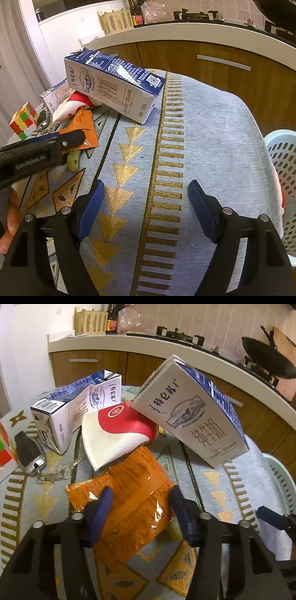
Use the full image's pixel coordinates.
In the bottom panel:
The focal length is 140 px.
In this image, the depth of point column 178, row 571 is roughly 3.5 inches.
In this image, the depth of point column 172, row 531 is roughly 4.1 inches.
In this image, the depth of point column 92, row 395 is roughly 6.4 inches.
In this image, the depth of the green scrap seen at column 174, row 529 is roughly 4.1 inches.
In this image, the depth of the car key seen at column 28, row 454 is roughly 4.5 inches.
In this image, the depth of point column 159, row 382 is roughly 3.8 inches.
